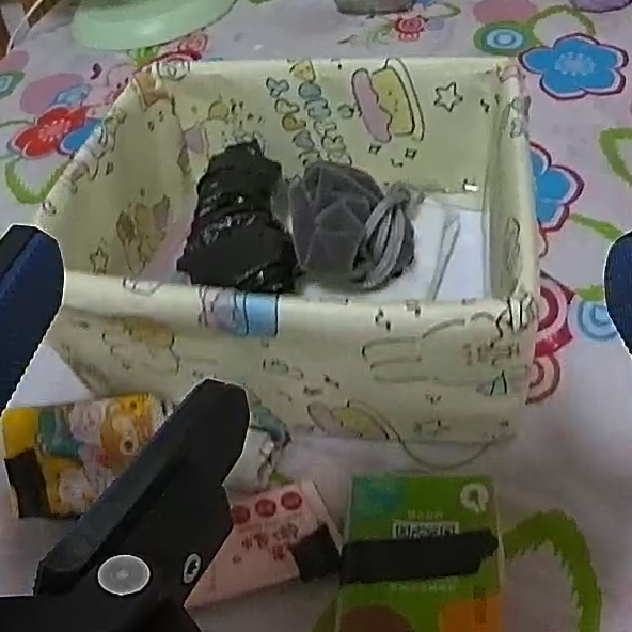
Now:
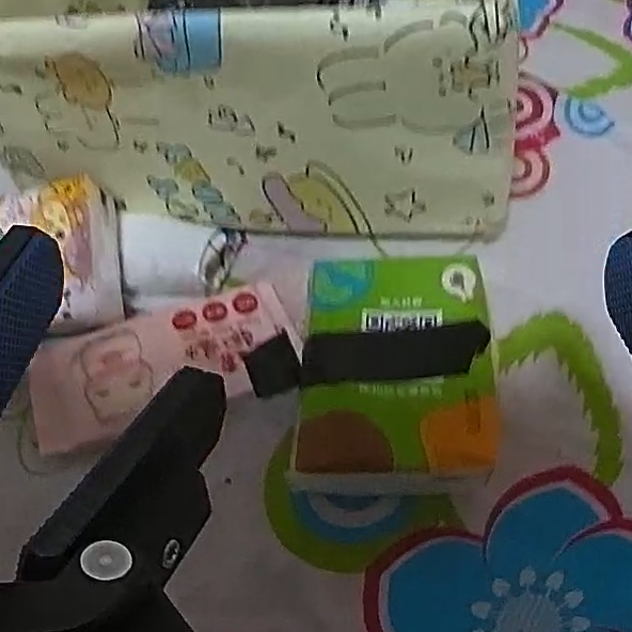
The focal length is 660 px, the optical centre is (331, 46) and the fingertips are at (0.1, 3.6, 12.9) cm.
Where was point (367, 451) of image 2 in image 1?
out of view
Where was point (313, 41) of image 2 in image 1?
[359, 329]
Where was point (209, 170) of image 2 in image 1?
[261, 396]
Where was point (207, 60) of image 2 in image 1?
[264, 331]
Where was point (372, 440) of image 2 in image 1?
[399, 627]
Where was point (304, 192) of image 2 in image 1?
[344, 416]
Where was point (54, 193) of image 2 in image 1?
[122, 408]
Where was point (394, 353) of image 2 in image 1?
[418, 555]
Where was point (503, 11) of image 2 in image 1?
[527, 302]
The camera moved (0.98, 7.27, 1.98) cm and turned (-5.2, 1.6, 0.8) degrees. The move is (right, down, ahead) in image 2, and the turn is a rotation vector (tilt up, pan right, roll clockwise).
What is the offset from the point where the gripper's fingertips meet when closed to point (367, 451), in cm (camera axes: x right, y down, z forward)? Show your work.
Same point in image 1: out of view, so can't triangulate
Estimated depth ≈ 14.7 cm
Right of the camera ≈ 0.9 cm
Down from the camera ≈ 10.5 cm
From the fingertips = (right, down, depth) - fingertips = (0.9, 10.5, 14.7) - (0.1, 3.6, 12.9) = (0.8, 6.9, 1.8) cm
Between the fingers? no
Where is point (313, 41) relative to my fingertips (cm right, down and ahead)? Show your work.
Same point in image 1: (359, 329)
Lens distortion: too large to triangulate
Estimated depth ≈ 18.1 cm
Right of the camera = (x - centre x) · depth / focal length = (313 - 331) · 18.1 / 660 = -0.5 cm
Down from the camera = (y - centre y) · depth / focal length = (41 - 46) · 18.1 / 660 = -0.1 cm
From the fingertips = (right, down, depth) - fingertips = (-0.5, -0.1, 18.1) - (0.1, 3.6, 12.9) = (-0.6, -3.7, 5.2) cm
Between the fingers? no
